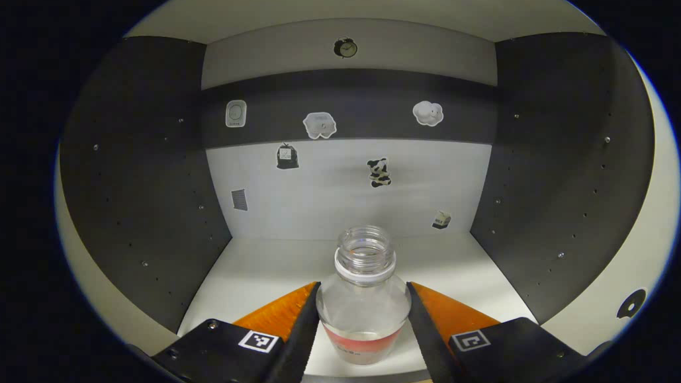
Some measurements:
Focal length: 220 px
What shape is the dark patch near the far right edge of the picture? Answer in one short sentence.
It is roughly oval.
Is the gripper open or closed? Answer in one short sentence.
The gripper is partly open, with its fingers held apart by the object between them.
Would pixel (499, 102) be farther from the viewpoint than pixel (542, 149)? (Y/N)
Y.
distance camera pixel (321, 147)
Roughly 30.1 cm from the viewpoint.
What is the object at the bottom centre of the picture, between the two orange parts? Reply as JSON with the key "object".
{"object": "bottle"}
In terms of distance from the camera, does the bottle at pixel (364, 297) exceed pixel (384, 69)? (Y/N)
N.
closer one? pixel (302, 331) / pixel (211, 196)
The nearer one is pixel (302, 331).
